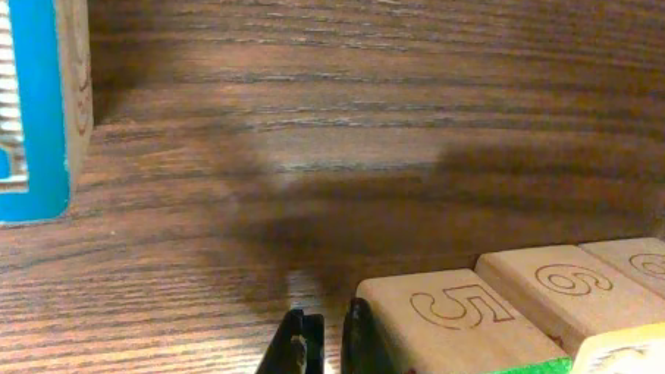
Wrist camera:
<question>Find the real distance, not the image one, between point 80,345 and point 634,198. Give it in m.</question>
<answer>0.137 metres.</answer>
<question>How much extra distance from the camera does point 634,198 have compared with point 94,140 in m?</question>
<answer>0.054 metres.</answer>
<question>Less than 0.29 metres between the lens and point 601,176?</question>
<answer>Yes.</answer>
<question>Judging from the image, how far is point 94,140 from point 555,357 in m?</question>
<answer>0.090 metres.</answer>
<question>please estimate depth for point 80,345
Give it in m.</question>
<answer>0.088 metres.</answer>
<question>Estimate the distance between the camera and point 363,258. Give it in m.</question>
<answer>0.104 metres.</answer>
<question>Point 410,263 is how far from the camera in m?</question>
<answer>0.109 metres.</answer>
<question>Does point 555,357 fall at a range of less than 0.05 metres from the camera?</question>
<answer>No.</answer>
